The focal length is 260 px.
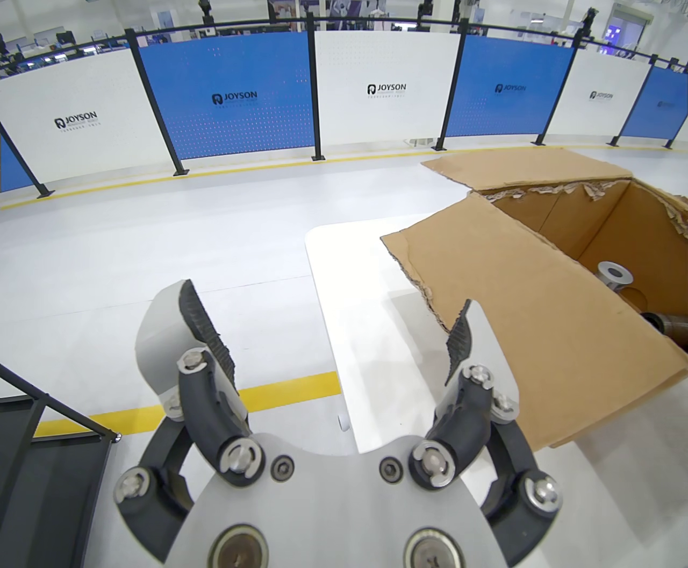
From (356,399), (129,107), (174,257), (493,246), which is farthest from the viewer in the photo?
(129,107)

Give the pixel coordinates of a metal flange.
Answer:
(615, 270)

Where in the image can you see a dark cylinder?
(667, 325)

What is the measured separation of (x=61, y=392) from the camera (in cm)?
97.0

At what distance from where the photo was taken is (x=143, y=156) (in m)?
2.380

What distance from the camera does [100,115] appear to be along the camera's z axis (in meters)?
2.073

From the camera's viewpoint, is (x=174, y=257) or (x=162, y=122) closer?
(x=174, y=257)

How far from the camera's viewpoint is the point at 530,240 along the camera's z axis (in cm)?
22.1

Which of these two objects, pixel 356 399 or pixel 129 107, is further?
pixel 129 107

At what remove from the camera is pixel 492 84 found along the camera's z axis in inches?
100.58

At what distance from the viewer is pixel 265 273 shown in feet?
4.818

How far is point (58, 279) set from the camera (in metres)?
1.443

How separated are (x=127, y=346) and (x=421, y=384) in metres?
1.340

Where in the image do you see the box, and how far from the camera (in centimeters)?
[538, 332], 17.7 centimeters

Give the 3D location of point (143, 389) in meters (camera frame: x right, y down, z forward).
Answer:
(-0.759, 0.394, 0.991)

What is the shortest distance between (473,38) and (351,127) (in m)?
1.391

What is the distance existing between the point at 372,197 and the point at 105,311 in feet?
6.342

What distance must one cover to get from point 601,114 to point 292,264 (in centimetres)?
451.5

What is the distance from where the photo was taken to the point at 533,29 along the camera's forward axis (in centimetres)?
236.0

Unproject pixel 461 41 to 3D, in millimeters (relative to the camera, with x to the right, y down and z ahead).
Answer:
(1212, -2352, 2253)
